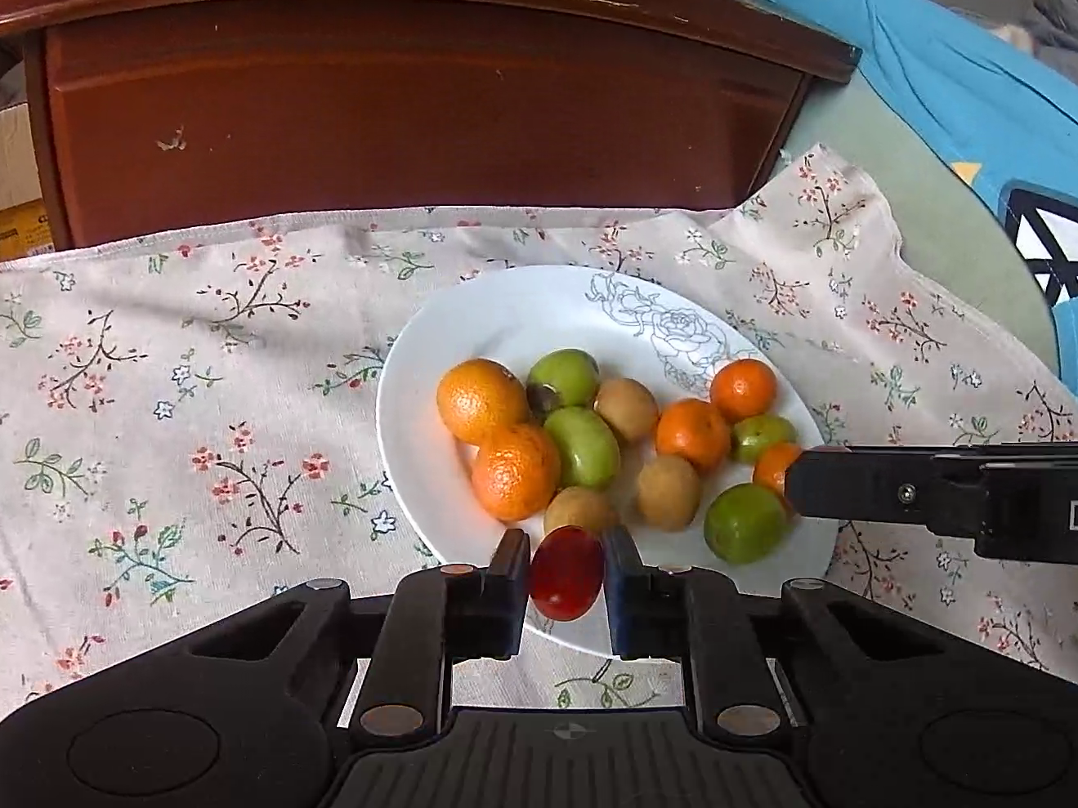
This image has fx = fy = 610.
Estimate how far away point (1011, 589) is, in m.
0.258
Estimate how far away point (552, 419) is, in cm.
23.1
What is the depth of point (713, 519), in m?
0.223
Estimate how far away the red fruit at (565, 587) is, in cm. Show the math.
Actual span ≈ 2.3 cm
Edges: (564, 621), (569, 526)
Span in pixels = sqrt((569 - 564)^2 + (621 - 526)^2) = 95 px
Depth = focal length * actual span / span in pixels = 610 * 2.3 / 95 = 14.8 cm
